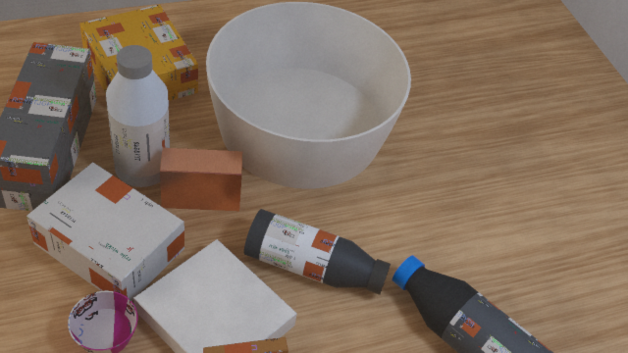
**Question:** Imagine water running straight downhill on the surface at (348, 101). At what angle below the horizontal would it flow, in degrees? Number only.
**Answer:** 0

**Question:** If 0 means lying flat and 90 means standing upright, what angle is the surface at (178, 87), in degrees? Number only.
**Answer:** 90

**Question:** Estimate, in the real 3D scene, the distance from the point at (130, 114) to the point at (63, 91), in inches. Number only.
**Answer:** 3.7

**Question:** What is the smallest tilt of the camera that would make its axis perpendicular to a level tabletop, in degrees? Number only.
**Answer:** 41

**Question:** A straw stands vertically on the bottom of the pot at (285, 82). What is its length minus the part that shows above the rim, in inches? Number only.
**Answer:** 3.2

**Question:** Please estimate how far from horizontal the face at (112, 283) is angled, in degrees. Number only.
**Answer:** 90

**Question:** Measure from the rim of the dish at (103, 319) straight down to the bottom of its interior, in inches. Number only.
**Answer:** 0.7

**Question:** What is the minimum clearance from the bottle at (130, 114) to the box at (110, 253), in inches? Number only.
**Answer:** 0.9

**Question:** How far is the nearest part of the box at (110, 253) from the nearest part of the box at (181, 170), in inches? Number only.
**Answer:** 0.9

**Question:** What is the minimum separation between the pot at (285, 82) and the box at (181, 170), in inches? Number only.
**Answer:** 0.5

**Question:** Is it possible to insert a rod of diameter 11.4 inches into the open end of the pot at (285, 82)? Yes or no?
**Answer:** No

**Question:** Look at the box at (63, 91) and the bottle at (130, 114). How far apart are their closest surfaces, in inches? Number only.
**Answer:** 1.5

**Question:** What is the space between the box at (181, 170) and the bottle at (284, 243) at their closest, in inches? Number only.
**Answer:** 1.1

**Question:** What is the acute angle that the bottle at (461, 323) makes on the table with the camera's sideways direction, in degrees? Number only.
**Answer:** 44

